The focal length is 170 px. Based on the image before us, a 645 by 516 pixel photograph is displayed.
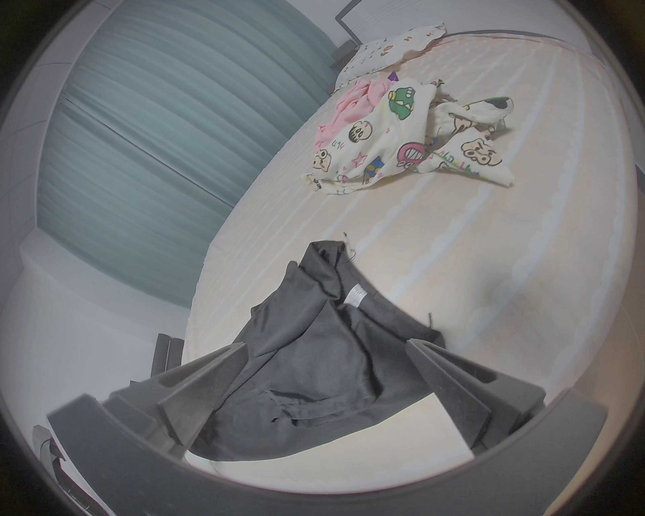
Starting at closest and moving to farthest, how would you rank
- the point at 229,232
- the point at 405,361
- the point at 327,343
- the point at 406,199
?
the point at 405,361 → the point at 327,343 → the point at 406,199 → the point at 229,232

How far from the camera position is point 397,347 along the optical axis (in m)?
0.131

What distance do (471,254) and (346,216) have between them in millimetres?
183

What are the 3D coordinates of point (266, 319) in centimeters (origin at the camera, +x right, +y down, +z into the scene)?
(-9.0, 10.0, 26.6)

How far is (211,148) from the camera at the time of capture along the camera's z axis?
1.119 m

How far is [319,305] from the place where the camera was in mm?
204

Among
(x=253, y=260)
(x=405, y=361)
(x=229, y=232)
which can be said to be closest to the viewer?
(x=405, y=361)

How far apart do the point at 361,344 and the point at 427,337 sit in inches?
2.41

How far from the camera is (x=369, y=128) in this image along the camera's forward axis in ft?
0.649

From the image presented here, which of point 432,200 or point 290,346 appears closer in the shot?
point 432,200

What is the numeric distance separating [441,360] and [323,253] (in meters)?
0.197

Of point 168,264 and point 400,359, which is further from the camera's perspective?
point 168,264

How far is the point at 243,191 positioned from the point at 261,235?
1220 millimetres

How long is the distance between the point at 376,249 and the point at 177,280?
7.716 feet

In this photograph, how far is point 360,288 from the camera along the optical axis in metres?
0.191

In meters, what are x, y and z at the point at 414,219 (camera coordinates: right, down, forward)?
(0.107, -0.045, 0.187)

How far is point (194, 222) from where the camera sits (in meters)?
1.422

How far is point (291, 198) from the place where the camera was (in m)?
0.464

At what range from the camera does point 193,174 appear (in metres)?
1.181

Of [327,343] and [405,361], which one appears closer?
[405,361]

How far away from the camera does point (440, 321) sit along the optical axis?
0.412 ft

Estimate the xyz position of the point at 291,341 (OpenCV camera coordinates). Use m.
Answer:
(-0.041, 0.111, 0.218)

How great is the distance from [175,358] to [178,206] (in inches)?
62.86
